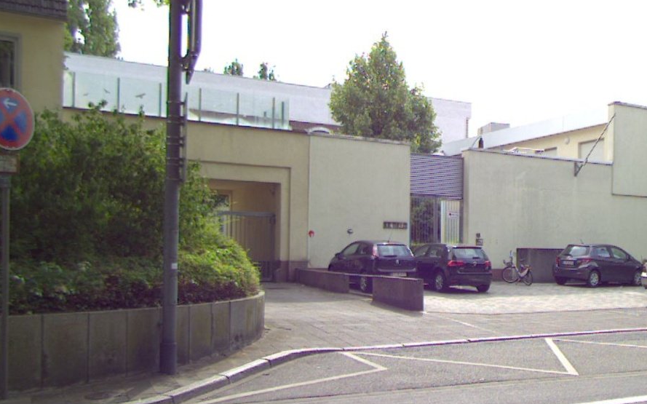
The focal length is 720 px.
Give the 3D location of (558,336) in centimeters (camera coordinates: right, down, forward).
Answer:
(419, 231, 1225)

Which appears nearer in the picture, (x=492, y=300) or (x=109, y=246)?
(x=109, y=246)

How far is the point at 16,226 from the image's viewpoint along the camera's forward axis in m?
9.36

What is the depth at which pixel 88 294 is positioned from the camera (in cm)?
886

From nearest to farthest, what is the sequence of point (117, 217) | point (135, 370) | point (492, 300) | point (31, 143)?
point (135, 370), point (31, 143), point (117, 217), point (492, 300)

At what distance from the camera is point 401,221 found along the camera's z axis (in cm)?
2623

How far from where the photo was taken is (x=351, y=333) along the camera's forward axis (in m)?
12.6

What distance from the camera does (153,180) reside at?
10611 millimetres

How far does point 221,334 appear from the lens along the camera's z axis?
34.8ft

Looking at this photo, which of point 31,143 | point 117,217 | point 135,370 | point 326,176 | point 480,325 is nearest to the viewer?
point 135,370

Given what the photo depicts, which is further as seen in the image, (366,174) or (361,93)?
(361,93)

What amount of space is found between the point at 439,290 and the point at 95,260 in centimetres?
1226

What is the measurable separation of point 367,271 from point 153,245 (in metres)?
8.71

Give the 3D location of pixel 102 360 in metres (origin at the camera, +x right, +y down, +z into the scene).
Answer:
(-2.54, 1.80, 8.77)

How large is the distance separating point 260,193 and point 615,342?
1676 cm

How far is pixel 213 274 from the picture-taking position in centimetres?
1079

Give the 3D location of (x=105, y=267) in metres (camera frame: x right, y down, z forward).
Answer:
(-2.61, 0.78, 9.23)

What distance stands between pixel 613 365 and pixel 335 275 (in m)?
12.0

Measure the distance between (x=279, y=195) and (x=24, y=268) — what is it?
53.2 feet

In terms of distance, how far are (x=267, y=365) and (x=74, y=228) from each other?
2.91m

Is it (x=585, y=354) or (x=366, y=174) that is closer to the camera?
(x=585, y=354)

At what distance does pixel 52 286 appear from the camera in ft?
28.0

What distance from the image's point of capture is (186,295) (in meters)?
10.2
